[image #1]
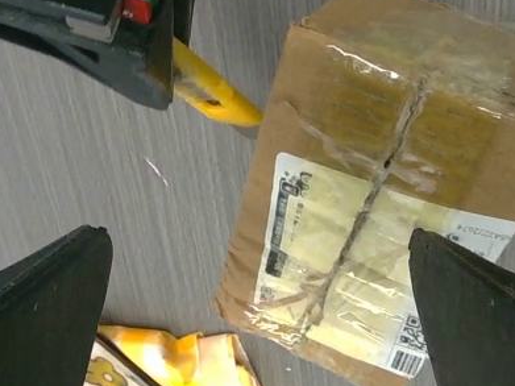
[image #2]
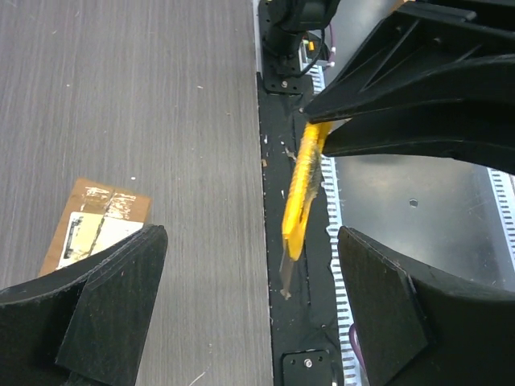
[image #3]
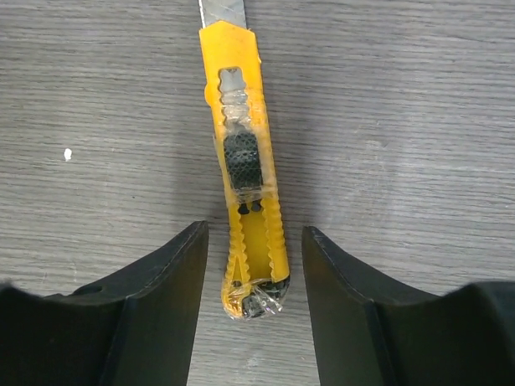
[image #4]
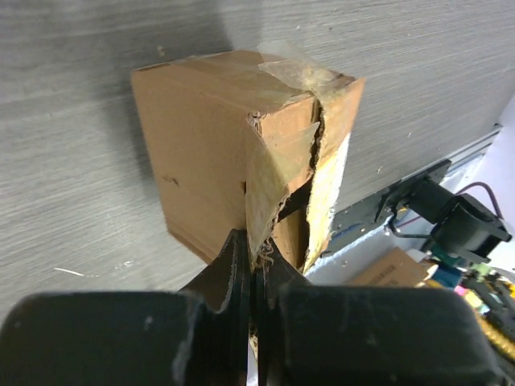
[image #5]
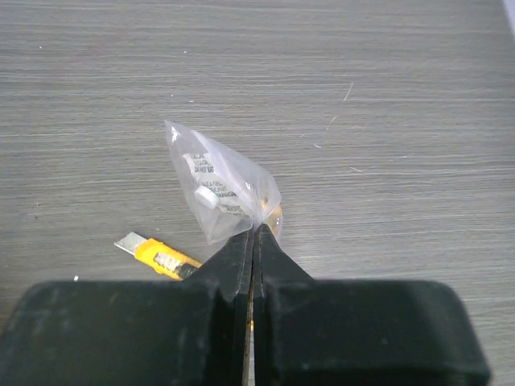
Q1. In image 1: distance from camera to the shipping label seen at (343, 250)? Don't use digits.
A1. Sixteen centimetres

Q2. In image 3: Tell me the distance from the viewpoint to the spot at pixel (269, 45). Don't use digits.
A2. Fourteen centimetres

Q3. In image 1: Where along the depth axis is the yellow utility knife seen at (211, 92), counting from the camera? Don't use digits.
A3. Nineteen centimetres

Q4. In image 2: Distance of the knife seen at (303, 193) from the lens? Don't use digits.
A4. Seventeen centimetres

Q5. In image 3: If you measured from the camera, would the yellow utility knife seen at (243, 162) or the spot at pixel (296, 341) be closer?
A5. The yellow utility knife seen at (243, 162)

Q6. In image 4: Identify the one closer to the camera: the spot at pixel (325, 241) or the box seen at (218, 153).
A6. The box seen at (218, 153)

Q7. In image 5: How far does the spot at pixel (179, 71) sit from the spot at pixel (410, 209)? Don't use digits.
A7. Twenty-nine centimetres

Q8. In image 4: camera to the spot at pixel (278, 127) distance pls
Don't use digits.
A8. Twelve centimetres

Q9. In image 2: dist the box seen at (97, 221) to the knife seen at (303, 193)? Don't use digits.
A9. Twenty-five centimetres

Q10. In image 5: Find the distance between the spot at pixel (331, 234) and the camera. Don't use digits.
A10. Thirty-one centimetres

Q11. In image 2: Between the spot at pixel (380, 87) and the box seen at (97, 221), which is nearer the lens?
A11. The spot at pixel (380, 87)

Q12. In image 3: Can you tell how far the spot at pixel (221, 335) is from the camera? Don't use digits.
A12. Sixteen centimetres

